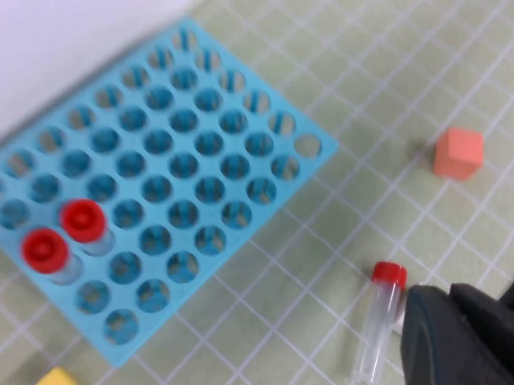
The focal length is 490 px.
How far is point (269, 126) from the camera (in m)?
0.482
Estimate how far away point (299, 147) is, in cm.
50.4
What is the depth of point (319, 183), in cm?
51.6
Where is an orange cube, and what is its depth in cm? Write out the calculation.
Position in the image: (459, 153)
Edge pixels: (456, 178), (462, 128)
Apparent size = sqrt((462 - 456)^2 + (178 - 128)^2) = 50 px
Real size: about 5.3 cm
Depth = focal length * real size / apparent size = 490 * 5.3 / 50 = 51.9 cm
